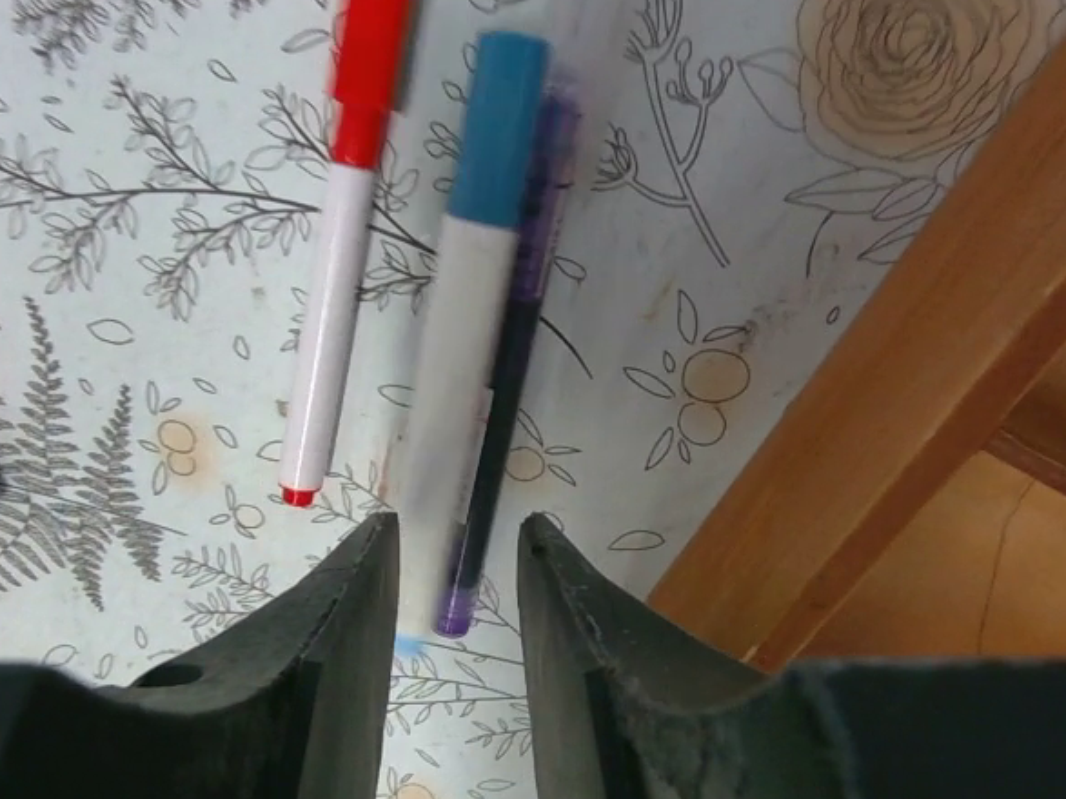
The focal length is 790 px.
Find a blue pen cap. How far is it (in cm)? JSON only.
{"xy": [513, 51], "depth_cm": 13.1}
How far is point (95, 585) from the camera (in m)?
0.195
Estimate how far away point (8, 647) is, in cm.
20.7
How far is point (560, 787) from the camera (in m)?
0.090
